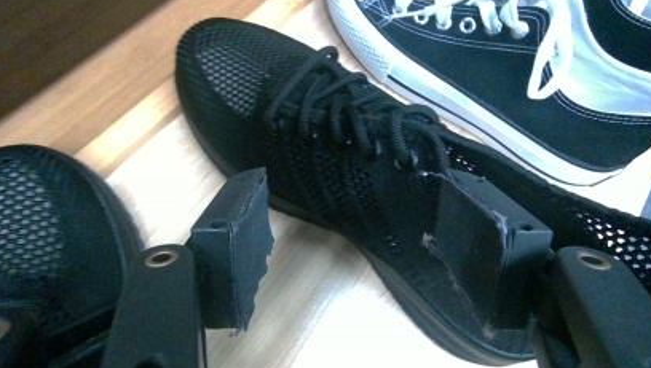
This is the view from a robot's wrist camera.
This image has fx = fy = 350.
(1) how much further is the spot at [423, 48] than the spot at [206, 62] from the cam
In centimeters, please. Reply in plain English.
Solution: Estimated 4.2 centimetres.
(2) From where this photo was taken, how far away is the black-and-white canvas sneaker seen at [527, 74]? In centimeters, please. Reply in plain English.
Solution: About 21.3 centimetres.
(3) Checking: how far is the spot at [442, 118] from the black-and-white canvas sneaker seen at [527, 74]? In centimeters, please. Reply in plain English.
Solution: Roughly 6.1 centimetres in a straight line.
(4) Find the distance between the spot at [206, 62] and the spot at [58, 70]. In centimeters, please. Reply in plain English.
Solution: 12.5 centimetres
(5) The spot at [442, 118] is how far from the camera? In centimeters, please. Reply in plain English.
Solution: The spot at [442, 118] sits about 25.8 centimetres away.
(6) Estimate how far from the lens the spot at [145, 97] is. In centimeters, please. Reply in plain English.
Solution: Looks like 23.1 centimetres.
